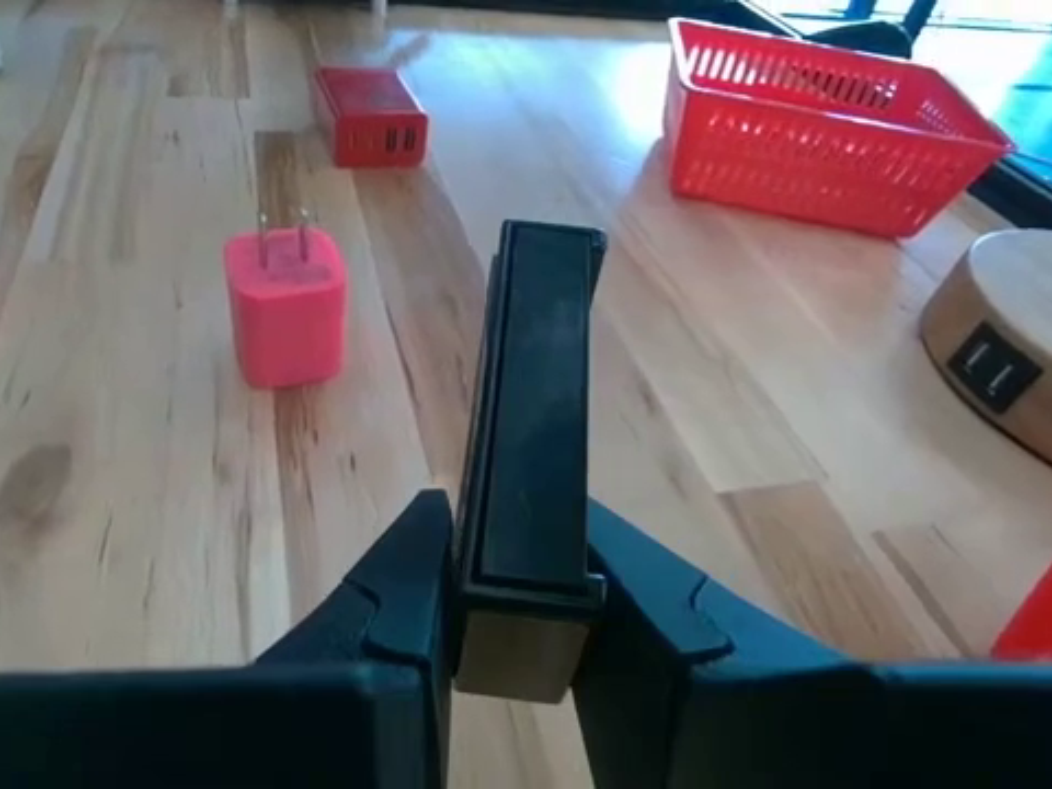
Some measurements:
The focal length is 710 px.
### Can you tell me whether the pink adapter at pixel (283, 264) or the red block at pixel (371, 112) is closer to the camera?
pink adapter

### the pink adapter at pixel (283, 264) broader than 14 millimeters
Yes

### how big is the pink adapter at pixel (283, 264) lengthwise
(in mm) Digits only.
49

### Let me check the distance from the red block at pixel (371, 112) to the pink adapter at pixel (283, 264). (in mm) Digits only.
149

